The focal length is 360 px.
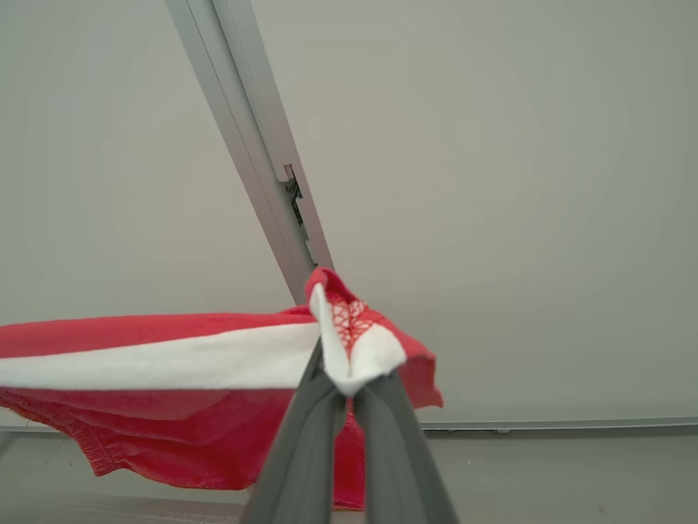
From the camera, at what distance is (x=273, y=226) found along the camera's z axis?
373 mm

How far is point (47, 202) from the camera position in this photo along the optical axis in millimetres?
389

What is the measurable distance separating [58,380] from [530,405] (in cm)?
51.6

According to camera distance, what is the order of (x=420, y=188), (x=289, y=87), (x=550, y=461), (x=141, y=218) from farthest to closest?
(x=550, y=461)
(x=141, y=218)
(x=420, y=188)
(x=289, y=87)

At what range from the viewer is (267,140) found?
316mm

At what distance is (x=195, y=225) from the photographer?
15.03 inches

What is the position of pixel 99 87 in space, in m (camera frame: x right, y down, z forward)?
(-0.219, -0.153, 0.306)

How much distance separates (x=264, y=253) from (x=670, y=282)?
0.41 m

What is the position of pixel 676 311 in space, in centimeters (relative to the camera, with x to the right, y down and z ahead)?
(33.3, 5.0, 36.0)

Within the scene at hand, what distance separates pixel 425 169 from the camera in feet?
1.02

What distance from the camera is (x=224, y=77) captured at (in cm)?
29.1

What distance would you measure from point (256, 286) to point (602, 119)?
0.36 meters

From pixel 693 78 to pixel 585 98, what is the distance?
7.1 cm

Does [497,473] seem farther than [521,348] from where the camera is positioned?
Yes

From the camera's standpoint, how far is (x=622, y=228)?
0.32 m

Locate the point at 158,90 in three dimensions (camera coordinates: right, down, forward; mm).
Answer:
(-163, -146, 302)

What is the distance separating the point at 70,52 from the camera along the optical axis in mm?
291

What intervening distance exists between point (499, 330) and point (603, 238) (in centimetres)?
14.3

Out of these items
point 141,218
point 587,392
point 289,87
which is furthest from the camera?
point 587,392

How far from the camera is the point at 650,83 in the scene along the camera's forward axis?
0.818ft

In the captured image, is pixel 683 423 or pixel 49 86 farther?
pixel 683 423

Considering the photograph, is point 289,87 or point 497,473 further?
point 497,473

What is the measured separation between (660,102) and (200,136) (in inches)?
14.42
